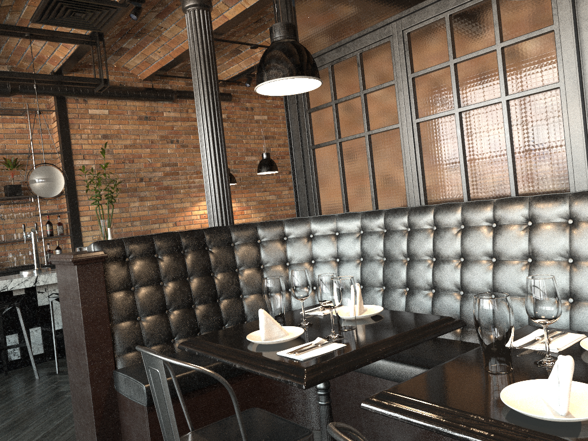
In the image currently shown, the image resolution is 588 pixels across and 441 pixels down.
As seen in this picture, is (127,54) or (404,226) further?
(127,54)

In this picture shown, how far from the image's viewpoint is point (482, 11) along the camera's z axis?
2.98 m

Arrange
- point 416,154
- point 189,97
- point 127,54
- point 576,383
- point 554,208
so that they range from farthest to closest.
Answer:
point 189,97
point 127,54
point 416,154
point 554,208
point 576,383

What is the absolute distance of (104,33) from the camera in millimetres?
5745

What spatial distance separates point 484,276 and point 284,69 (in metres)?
1.43

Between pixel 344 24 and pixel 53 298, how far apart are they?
3640mm

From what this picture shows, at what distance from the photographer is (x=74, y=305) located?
2.78 meters

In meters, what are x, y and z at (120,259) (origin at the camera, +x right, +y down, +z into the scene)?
(-1.01, 0.23, 2.97)

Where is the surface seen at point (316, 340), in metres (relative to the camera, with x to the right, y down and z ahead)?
(0.09, 0.45, 1.91)

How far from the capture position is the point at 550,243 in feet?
7.60

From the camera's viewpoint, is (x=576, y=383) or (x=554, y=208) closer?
(x=576, y=383)

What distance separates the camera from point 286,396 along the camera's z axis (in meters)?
2.93

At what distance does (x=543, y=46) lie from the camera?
2.73 meters

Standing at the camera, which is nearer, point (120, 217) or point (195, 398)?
point (195, 398)

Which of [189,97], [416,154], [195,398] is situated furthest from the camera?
[189,97]

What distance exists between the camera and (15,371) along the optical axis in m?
4.94

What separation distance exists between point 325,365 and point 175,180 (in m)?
6.77

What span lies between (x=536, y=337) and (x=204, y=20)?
329cm

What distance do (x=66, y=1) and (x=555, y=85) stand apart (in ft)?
11.7

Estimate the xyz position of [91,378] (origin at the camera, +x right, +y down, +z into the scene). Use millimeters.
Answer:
(-1079, 838, 2708)

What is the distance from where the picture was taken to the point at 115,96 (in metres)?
7.27

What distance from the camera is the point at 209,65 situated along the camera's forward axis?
3909 mm

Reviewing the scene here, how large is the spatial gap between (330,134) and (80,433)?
2705mm
